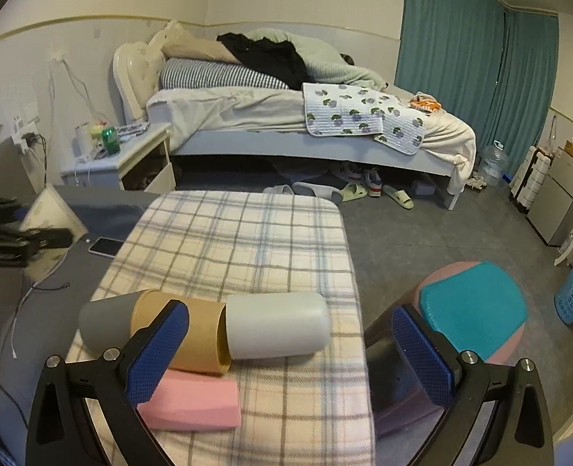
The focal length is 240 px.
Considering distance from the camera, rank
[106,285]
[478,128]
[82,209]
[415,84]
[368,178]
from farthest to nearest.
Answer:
[478,128]
[415,84]
[368,178]
[82,209]
[106,285]

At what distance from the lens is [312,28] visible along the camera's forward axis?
184.2 cm

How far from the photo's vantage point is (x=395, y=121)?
1085 millimetres

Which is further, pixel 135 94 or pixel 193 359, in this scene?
pixel 135 94

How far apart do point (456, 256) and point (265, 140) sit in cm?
121.2

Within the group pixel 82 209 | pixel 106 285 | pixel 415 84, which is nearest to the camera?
pixel 106 285

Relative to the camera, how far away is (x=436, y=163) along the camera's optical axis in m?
1.203

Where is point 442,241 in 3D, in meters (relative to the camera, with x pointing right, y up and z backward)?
(0.891, -0.050, -1.191)

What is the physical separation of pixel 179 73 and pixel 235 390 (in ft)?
5.186

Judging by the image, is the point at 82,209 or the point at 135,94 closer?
the point at 82,209

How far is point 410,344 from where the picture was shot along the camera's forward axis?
83 mm

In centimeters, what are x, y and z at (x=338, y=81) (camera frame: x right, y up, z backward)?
(32.3, 95.5, -130.1)

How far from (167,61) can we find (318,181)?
4.313 ft

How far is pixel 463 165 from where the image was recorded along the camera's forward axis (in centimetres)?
115.1

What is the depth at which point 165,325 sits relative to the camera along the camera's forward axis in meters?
0.085

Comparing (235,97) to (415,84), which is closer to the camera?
(235,97)

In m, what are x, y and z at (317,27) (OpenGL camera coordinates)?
(0.304, 2.102, -1.827)

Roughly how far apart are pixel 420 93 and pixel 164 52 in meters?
1.799

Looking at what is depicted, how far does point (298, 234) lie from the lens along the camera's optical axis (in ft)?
1.363

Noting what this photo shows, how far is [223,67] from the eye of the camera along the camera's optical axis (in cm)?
115.2

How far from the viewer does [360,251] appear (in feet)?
3.656

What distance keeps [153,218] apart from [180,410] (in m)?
0.370

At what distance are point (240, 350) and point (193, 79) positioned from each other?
4.791 feet
